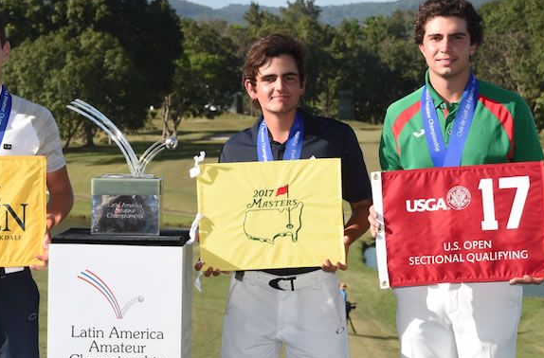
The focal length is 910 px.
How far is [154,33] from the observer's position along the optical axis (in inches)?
2470

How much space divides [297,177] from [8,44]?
209cm

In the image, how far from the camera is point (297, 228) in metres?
5.55

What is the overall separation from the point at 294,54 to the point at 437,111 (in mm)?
947

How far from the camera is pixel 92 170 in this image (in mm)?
51145

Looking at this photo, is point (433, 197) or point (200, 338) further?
point (200, 338)

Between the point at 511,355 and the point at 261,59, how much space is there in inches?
91.7

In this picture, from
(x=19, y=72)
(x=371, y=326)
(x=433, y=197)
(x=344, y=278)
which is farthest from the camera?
(x=19, y=72)

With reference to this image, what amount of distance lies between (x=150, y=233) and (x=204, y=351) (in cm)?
977

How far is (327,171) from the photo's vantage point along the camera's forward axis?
551cm

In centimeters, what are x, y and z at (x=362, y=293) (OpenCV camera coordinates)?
(216, 273, 2189)

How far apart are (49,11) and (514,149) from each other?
57.9 m

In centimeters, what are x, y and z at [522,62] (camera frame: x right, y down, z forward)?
(1950, -905, 7196)

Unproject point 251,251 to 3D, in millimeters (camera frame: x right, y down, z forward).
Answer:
(-124, 438, 5501)

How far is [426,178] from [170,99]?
67753 millimetres

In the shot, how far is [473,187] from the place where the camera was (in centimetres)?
551

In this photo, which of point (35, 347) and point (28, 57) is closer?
point (35, 347)

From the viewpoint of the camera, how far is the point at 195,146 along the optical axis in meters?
64.5

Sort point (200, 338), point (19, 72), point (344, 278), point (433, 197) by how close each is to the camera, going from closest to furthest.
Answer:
point (433, 197) → point (200, 338) → point (344, 278) → point (19, 72)

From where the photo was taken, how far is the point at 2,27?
5633 millimetres

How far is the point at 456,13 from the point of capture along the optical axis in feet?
18.2

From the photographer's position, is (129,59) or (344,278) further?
(129,59)

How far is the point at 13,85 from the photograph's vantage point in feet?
180
